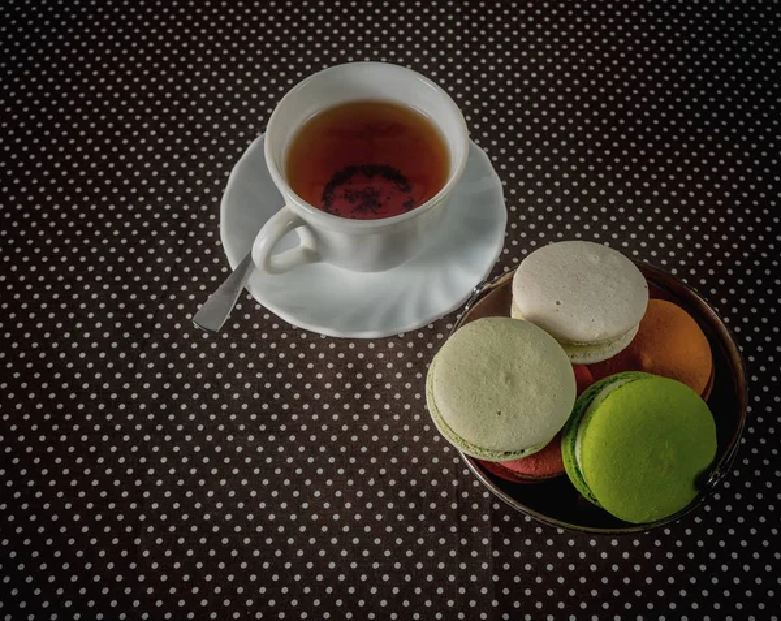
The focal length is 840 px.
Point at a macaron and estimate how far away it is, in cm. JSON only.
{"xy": [639, 445], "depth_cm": 33.4}
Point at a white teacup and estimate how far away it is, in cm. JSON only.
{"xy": [344, 229], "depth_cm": 35.4}
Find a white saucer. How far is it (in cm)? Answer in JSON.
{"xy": [369, 290], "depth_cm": 40.7}
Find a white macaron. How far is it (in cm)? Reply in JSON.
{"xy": [581, 297], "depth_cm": 35.1}
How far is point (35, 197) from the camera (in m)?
0.47
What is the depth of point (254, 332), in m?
0.43
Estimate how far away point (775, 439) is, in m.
0.41
